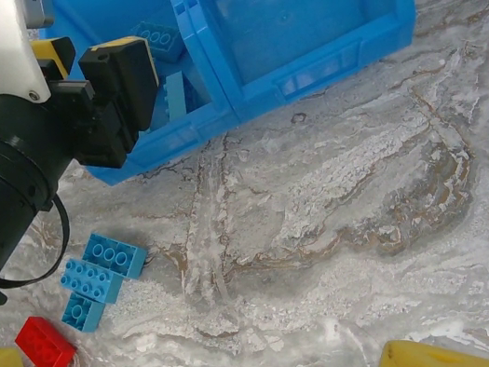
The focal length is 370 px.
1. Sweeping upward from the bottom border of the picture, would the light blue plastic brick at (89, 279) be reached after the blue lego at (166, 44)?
no
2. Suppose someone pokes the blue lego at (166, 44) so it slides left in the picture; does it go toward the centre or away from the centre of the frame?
away from the centre
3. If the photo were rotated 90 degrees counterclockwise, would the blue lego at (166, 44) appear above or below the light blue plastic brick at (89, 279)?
above
